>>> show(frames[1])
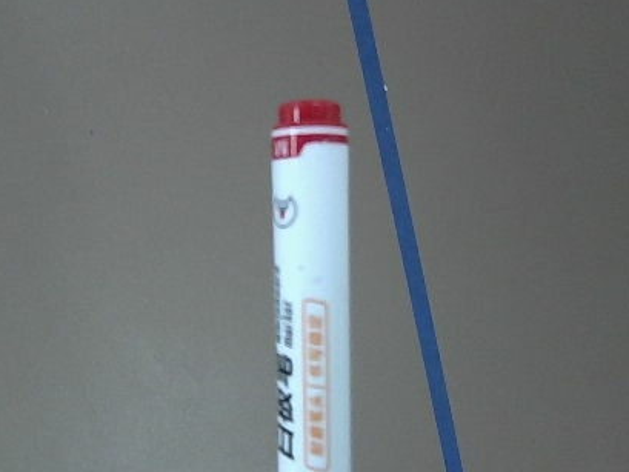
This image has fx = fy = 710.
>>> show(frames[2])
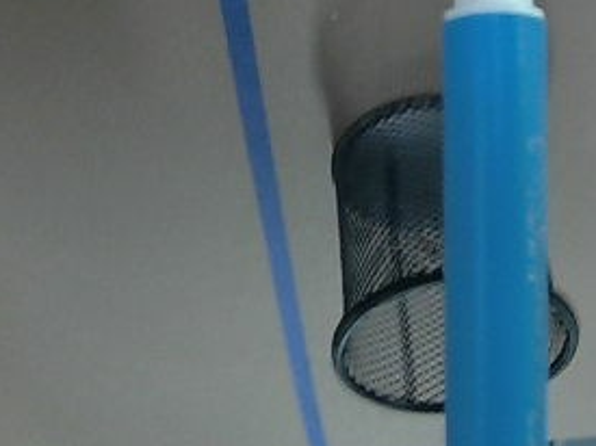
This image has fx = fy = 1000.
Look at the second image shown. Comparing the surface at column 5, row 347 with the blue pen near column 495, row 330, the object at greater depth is the surface at column 5, row 347.
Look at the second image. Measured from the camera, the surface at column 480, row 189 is 6 inches away.
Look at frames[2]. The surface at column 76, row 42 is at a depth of 15 inches.
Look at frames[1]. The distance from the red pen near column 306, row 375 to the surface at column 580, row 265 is 12 inches.
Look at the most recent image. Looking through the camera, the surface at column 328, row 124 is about 16 inches away.
